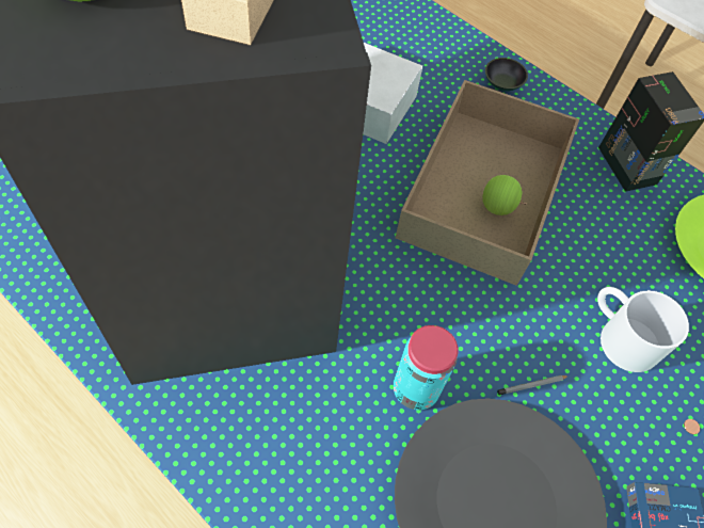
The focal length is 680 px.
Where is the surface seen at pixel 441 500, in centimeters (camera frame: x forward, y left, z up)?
(87.4, -11.3, -30.2)

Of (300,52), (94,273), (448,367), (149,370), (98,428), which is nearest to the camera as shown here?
(300,52)

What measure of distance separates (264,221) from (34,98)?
0.241m

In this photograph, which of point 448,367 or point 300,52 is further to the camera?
point 448,367

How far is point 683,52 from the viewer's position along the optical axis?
7.748 feet

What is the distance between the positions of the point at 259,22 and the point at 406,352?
1.499 ft

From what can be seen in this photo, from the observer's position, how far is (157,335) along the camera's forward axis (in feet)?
2.679

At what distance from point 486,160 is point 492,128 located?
7.5cm

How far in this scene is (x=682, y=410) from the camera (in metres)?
0.965

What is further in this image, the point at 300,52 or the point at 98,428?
the point at 98,428

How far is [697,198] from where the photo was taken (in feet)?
3.718

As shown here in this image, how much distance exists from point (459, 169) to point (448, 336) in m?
0.407

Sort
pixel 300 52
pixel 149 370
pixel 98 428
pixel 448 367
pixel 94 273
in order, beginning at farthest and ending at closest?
pixel 98 428, pixel 149 370, pixel 448 367, pixel 94 273, pixel 300 52

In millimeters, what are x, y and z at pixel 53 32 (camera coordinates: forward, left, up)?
(509, 224, 174)

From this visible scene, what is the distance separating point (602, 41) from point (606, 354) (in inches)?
67.09

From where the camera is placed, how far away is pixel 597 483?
34.75 inches

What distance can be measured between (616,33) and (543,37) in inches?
10.34

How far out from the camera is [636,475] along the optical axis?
0.914m

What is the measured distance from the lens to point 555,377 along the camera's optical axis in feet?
3.181

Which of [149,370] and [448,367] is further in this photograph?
[149,370]

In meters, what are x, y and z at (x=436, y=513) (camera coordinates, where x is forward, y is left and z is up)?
(0.865, -0.107, -0.315)

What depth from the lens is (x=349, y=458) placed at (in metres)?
0.898

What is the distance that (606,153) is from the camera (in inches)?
46.64
